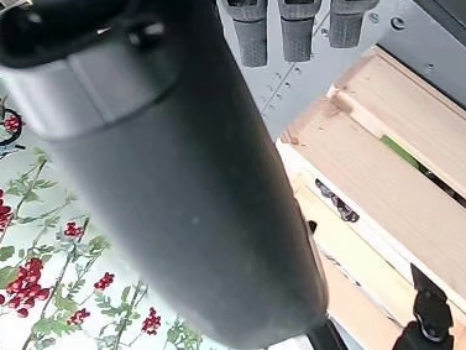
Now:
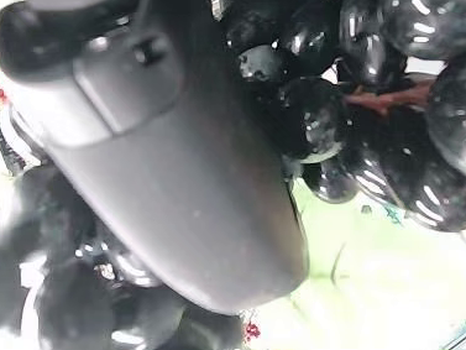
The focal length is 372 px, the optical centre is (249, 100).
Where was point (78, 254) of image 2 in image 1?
out of view
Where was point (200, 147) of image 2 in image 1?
moved
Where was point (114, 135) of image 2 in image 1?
moved
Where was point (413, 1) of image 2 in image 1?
moved
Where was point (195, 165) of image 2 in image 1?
moved
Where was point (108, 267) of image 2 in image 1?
out of view
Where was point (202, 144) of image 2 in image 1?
moved
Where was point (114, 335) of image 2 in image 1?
out of view
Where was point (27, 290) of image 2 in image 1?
out of view
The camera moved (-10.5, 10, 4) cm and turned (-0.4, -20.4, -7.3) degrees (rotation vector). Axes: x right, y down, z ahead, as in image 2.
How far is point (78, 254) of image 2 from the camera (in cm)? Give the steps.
In image 1: out of view, so can't triangulate
Depth by eye ≈ 8.7 cm
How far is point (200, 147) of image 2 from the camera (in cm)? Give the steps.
In image 1: it moved, so can't triangulate
Depth by eye ≈ 6.7 cm
